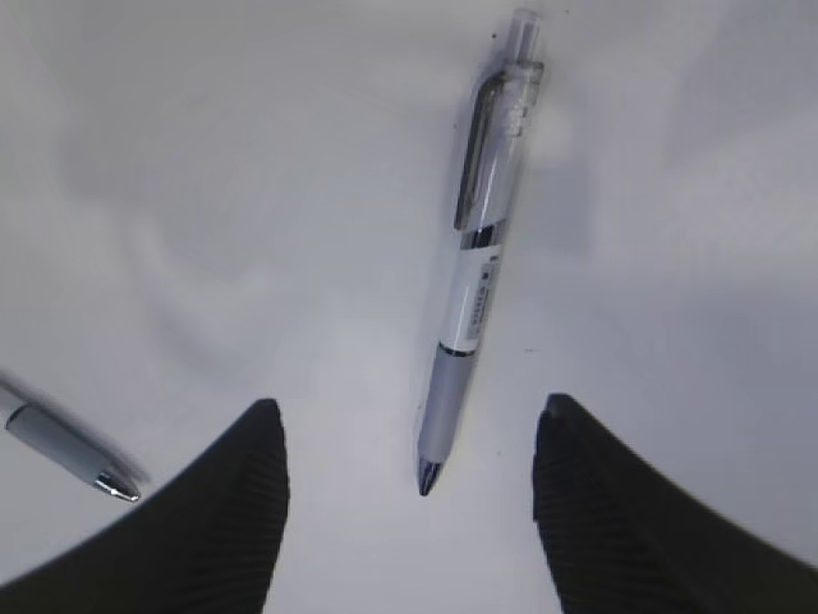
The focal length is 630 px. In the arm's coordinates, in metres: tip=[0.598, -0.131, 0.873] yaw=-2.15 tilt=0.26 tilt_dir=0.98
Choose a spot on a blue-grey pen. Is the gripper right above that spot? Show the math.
Blue-grey pen: at (30, 421)
Spot straight below the gripper: (460, 279)
Offset right in the picture ≈ -0.159 m
Offset up in the picture ≈ -0.073 m
Picture right, in the arm's axes = (cos(yaw), sin(yaw)) = (cos(-2.15), sin(-2.15)) = (-0.547, -0.837)
Picture up, in the arm's axes = (-sin(yaw), cos(yaw)) = (0.837, -0.547)
Move = offset right × picture right + offset up × picture up = -0.159 × (-0.547, -0.837) + (-0.073) × (0.837, -0.547) = (0.026, 0.173) m
Target = tip + move = (0.598, -0.131) + (0.026, 0.173) = (0.624, 0.042) m
Length of the move = √(0.026² + 0.173²) = 0.175 m
Lined up (within 0.02 m)? 0.175 ≥ 0.02, so no
